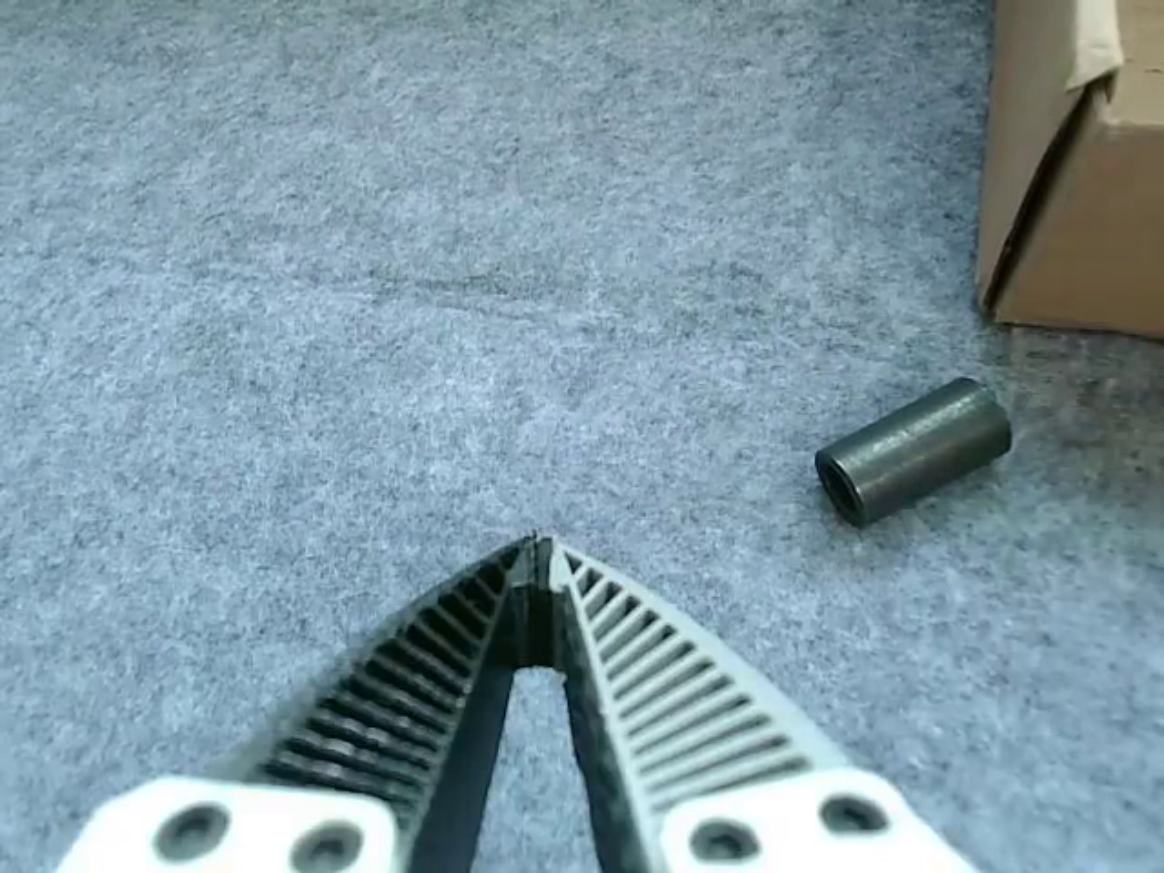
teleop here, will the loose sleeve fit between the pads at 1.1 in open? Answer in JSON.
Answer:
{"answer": true}
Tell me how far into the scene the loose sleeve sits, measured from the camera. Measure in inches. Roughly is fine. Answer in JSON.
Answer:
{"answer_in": 6}
